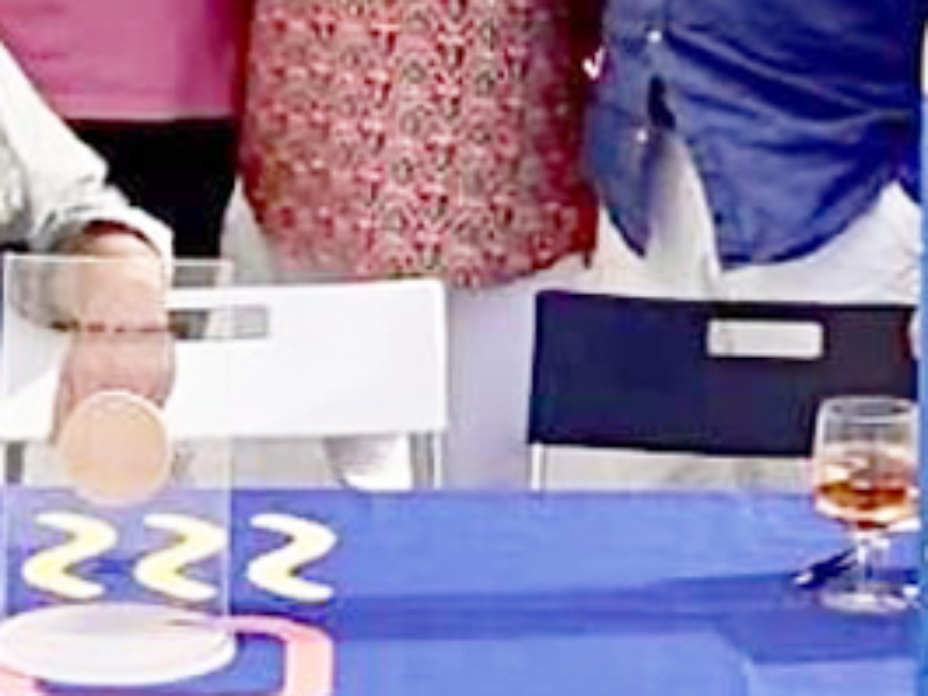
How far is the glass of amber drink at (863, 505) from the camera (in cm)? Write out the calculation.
Opposite edges: (868, 397), (860, 613)
Actual size: about 13.0 cm
Apparent size = sqrt((868 - 860)^2 + (613 - 397)^2) = 216 px
Focal length: about 3380 px
Distance = focal length * actual size / apparent size = 3380 * 13.0 / 216 = 203.4 cm
